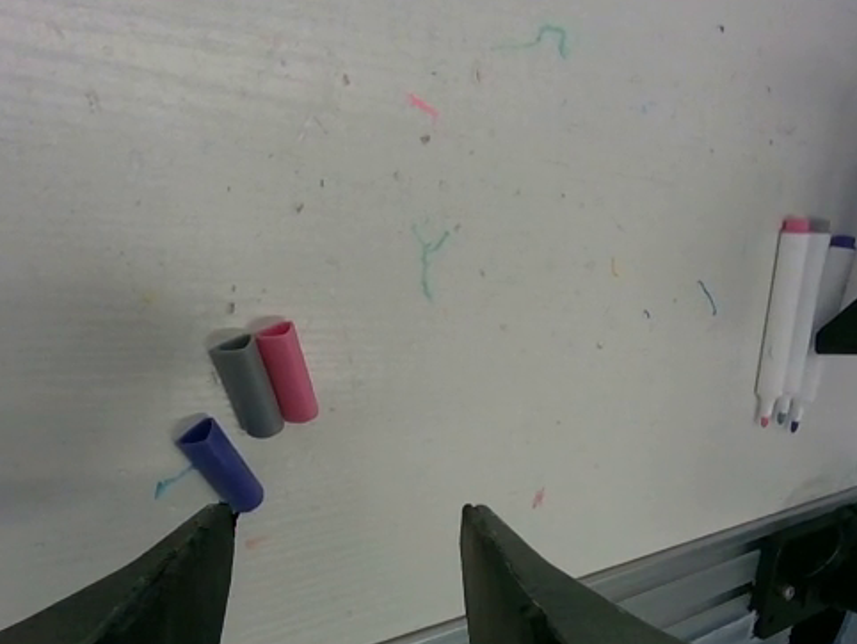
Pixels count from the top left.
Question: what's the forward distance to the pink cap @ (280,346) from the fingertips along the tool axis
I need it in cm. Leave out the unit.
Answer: 7.0

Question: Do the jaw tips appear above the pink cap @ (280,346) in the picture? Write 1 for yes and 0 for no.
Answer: 0

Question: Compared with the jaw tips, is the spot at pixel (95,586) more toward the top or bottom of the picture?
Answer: bottom

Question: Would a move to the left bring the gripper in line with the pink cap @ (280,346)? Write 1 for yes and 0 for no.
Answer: 1

